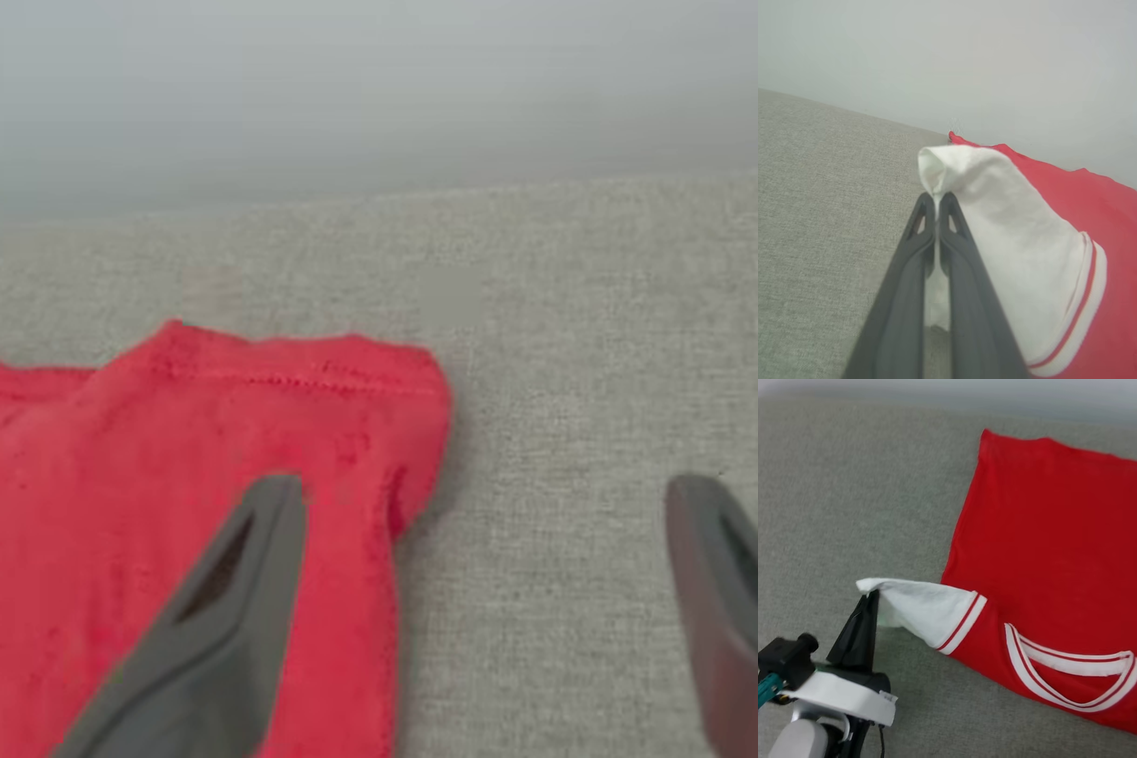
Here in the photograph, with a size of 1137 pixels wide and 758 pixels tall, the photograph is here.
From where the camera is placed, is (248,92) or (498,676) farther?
(248,92)

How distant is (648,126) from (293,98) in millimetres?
164

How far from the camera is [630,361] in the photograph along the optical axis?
0.738 feet

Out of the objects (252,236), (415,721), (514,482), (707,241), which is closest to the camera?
(415,721)

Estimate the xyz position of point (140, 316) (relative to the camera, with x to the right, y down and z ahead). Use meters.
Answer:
(-0.069, -0.018, 0.276)

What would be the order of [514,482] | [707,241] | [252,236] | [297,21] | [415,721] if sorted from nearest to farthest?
[415,721]
[514,482]
[707,241]
[252,236]
[297,21]

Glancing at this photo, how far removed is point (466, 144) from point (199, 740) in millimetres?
396

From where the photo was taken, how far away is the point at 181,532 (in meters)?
0.224

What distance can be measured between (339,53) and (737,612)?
1.215 ft

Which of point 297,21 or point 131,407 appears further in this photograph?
point 297,21

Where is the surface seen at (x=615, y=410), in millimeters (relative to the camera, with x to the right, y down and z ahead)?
(58, 7, 217)

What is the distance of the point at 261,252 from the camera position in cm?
28.3

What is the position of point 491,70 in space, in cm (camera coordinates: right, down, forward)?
(4.9, -13.5, 40.4)

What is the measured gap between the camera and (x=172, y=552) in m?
0.221

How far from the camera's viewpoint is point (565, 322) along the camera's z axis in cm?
23.7

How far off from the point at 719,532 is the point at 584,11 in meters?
0.330

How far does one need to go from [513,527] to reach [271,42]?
0.929 feet

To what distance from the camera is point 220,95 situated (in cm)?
43.9

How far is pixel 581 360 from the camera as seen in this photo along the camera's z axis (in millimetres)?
229

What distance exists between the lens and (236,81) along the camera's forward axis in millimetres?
430

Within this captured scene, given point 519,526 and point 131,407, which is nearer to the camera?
point 519,526

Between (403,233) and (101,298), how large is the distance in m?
0.094

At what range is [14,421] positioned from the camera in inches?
10.31
